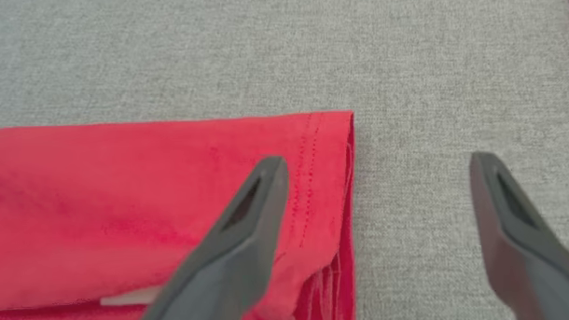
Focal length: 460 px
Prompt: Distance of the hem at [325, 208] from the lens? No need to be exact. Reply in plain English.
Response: From the viewpoint of this photo, the hem at [325, 208] is 17 centimetres away.

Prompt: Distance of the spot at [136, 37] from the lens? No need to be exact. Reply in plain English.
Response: From the viewpoint of this photo, the spot at [136, 37] is 26 centimetres away.

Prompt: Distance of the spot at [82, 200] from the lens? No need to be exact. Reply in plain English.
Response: From the viewpoint of this photo, the spot at [82, 200] is 19 centimetres away.

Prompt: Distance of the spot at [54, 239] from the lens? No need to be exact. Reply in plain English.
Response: From the viewpoint of this photo, the spot at [54, 239] is 19 centimetres away.

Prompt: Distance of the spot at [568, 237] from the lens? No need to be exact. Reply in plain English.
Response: From the viewpoint of this photo, the spot at [568, 237] is 16 centimetres away.

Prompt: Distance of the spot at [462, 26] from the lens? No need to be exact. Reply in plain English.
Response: From the viewpoint of this photo, the spot at [462, 26] is 22 centimetres away.

